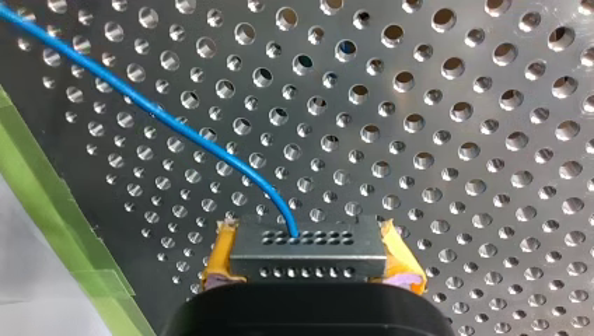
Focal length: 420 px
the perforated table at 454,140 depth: 19.3 centimeters
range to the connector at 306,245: 11.4 centimeters
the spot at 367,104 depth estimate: 19.1 centimeters
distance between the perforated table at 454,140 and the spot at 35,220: 26.1 centimeters
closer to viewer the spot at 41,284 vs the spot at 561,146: the spot at 561,146
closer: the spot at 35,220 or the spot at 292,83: the spot at 292,83
